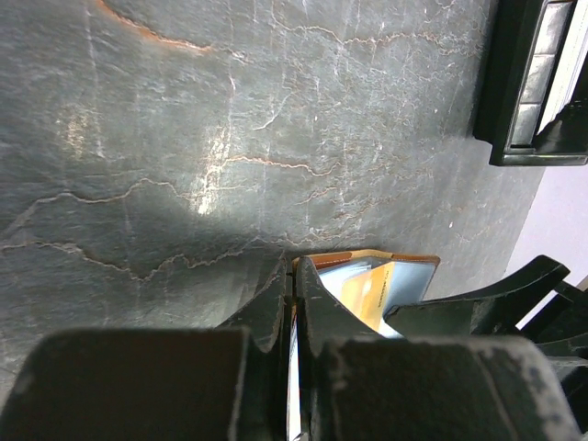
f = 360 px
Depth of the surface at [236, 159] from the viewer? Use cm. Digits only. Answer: 12.1
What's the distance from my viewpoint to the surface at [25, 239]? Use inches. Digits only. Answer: 3.3
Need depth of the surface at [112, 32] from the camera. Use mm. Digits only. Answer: 82
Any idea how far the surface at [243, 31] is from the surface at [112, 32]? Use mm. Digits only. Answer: 39
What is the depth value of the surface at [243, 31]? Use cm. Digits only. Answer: 10.7
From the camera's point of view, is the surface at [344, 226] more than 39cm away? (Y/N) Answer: N
